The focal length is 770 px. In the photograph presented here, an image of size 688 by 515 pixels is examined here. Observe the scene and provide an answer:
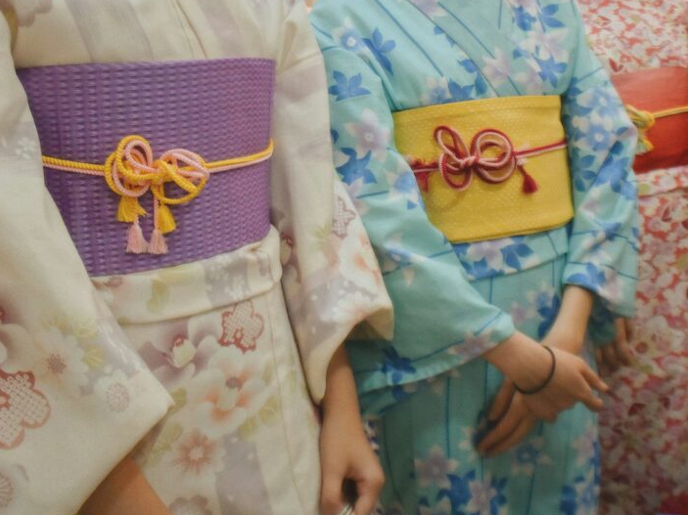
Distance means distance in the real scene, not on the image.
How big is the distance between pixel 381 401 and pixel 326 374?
190 mm

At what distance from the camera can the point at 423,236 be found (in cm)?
106

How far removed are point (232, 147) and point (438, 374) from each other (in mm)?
490

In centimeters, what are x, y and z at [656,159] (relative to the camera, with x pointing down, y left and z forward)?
(-21, -67, 160)

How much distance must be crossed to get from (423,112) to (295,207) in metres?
0.28

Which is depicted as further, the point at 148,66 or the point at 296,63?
the point at 296,63

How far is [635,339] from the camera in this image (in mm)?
1626

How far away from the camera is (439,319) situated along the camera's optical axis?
3.40ft

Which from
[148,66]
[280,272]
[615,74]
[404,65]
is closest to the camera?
[148,66]

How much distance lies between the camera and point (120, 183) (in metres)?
0.76

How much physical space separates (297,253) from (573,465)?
2.06ft

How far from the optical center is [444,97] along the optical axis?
110 cm

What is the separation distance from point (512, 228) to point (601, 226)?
164 millimetres

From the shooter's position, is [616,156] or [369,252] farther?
[616,156]

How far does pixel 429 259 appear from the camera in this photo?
1.04m

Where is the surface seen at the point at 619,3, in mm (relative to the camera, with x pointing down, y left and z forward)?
(-567, -612, 1661)

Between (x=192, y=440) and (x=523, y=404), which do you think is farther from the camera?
(x=523, y=404)

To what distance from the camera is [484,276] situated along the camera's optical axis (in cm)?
115

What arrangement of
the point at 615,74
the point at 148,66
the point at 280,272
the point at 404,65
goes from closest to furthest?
the point at 148,66, the point at 280,272, the point at 404,65, the point at 615,74

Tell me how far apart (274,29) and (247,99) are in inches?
4.2

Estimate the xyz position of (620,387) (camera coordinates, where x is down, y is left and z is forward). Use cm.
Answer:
(29, -61, 165)

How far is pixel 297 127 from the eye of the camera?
3.13ft

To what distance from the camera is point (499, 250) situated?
115 cm
